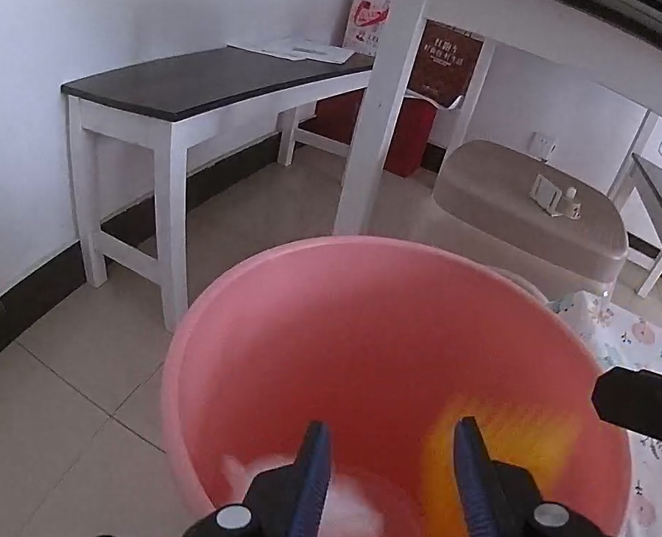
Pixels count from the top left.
Q1. Tell me the distance from the viewpoint to pixel (643, 146). [inches]
A1. 48.0 in

Q2. Range to pixel (422, 51) in inches?
A2. 56.8 in

Q3. In terms of distance to the camera, which is greater: pixel (397, 447) or pixel (266, 174)?
A3. Pixel (266, 174)

Q4. distance from camera to pixel (142, 133) in inches?
A4. 25.1 in

